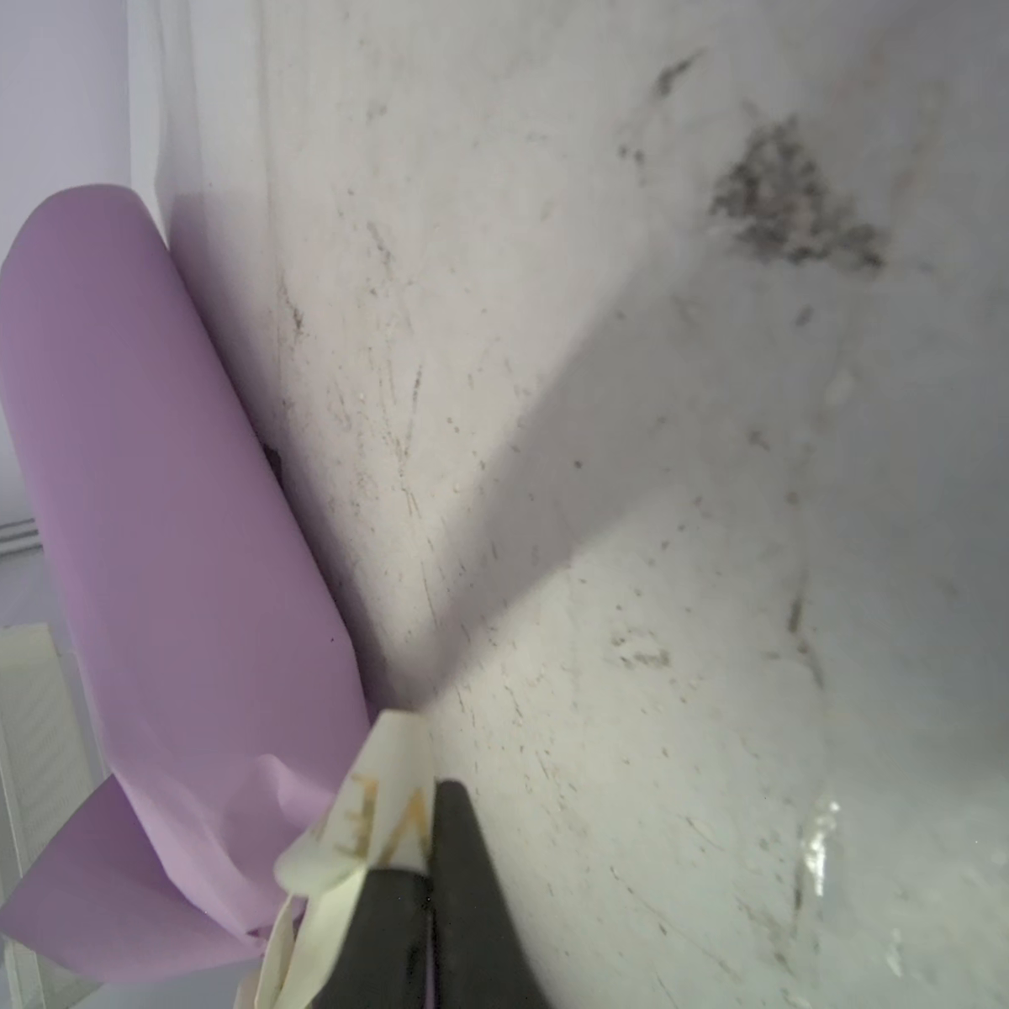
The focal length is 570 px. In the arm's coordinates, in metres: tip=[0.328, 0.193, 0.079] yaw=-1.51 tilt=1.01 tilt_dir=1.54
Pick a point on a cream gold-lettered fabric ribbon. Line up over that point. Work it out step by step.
Cream gold-lettered fabric ribbon: pixel (374, 832)
Where the gripper would land: (648, 674)
Error right in the picture ≈ 0.007 m, after correcting for the viewing angle (in raw pixels, the point is left of the landing spot)
Error up in the picture ≈ 0.011 m, after correcting for the viewing angle (in raw pixels, the point is below the landing spot)
Picture right, in the arm's axes = (cos(yaw), sin(yaw)) = (cos(-1.51), sin(-1.51)) = (0.061, -0.998)
Picture up, in the arm's axes = (-sin(yaw), cos(yaw)) = (0.998, 0.061)
Move = error right × picture right + error up × picture up = 0.007 × (0.061, -0.998) + 0.011 × (0.998, 0.061) = (0.011, -0.006) m
Target = tip + move = (0.328, 0.193) + (0.011, -0.006) = (0.339, 0.187) m
Distance to move = √(0.011² + (-0.006)²) = 0.013 m
Lined up before the move (within 0.02 m)? 0.013 < 0.02, so yes
